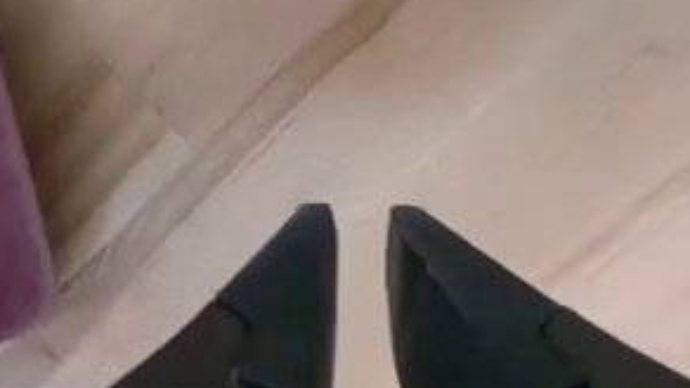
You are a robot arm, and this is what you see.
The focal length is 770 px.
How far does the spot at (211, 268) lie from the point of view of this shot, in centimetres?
About 22 cm.
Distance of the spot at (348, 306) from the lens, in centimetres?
About 22 cm.
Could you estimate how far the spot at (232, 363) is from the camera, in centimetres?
About 6 cm.
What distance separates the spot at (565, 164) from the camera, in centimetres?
About 20 cm.
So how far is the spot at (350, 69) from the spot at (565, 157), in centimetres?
About 6 cm.
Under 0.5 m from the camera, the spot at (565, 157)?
Yes.
